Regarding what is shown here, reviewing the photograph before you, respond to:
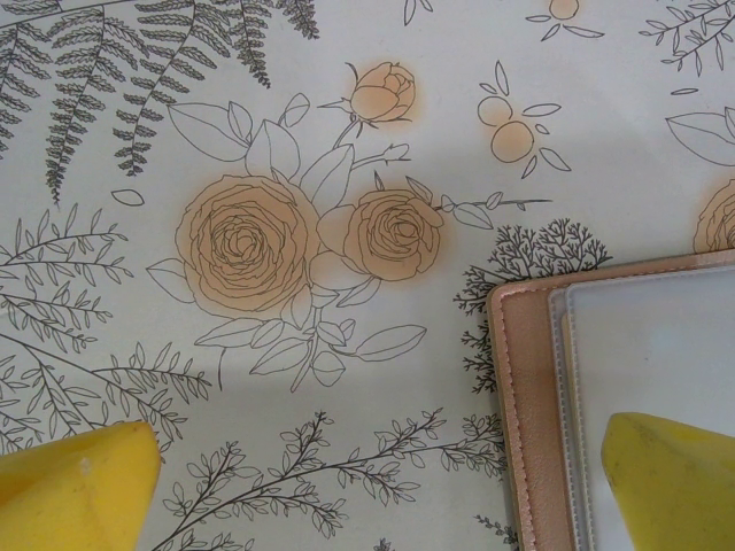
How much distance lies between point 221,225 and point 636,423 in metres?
0.110

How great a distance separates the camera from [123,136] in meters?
0.126

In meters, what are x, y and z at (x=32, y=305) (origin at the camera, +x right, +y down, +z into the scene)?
(-0.095, 0.008, 0.125)

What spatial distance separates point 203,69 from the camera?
0.126 m

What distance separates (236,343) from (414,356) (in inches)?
1.98

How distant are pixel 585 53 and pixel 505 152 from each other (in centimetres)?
3.7

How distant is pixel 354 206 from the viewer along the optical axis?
0.415 feet

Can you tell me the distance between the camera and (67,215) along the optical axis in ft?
0.410

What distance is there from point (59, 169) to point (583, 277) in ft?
0.497

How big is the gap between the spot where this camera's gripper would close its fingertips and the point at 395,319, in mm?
40

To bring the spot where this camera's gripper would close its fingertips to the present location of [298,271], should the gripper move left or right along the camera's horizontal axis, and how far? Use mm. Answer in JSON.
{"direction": "left", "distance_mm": 22}

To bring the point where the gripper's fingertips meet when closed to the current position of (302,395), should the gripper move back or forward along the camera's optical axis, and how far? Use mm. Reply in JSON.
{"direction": "forward", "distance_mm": 32}

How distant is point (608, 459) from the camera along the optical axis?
0.304ft

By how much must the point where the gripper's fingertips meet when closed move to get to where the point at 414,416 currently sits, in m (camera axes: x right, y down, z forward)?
(0.010, 0.005, 0.033)

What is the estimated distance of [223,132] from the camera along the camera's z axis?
126 millimetres

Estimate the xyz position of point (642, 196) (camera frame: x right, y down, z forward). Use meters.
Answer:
(0.078, -0.023, 0.128)

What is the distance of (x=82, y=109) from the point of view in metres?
0.125

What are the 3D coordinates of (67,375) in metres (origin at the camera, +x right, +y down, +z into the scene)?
(-0.086, 0.028, 0.125)

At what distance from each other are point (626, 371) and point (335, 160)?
0.103m

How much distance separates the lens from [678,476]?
7.2cm

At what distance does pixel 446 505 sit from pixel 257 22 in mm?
148

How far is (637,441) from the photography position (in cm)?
8.2
